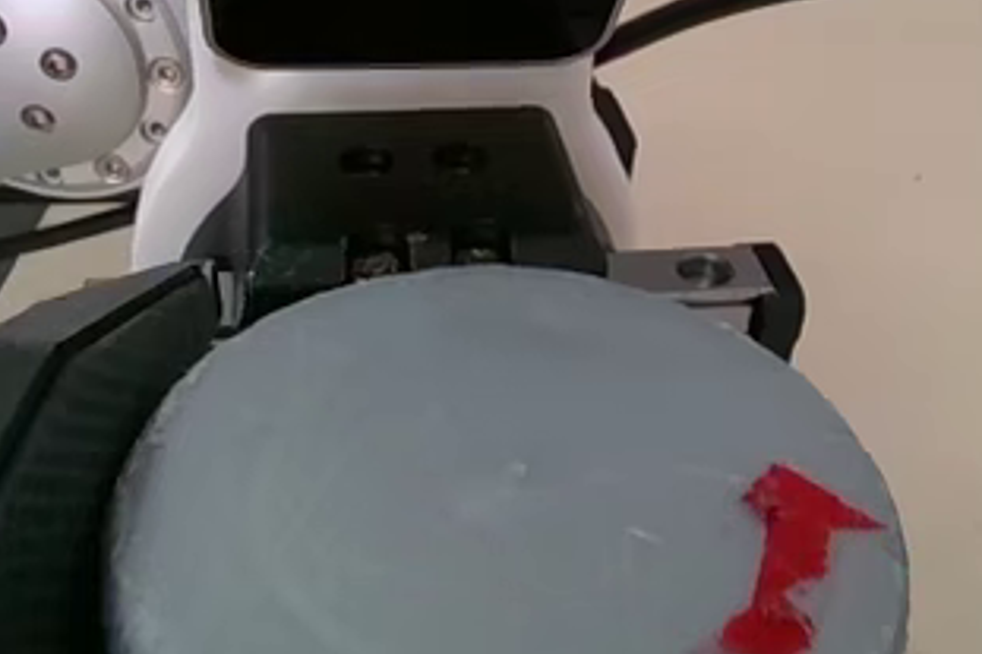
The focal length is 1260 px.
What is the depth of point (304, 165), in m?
0.128
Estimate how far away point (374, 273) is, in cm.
11.6
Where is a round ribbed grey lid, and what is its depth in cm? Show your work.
Location: (509, 611)
Endpoints: (108, 612), (907, 612)
Size in pixels = 907 - 108 = 799 px
True size ~ 4.3 cm
Distance = focal length * true size / size in pixels = 1260 * 4.3 / 799 = 6.8 cm
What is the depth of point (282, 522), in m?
0.071
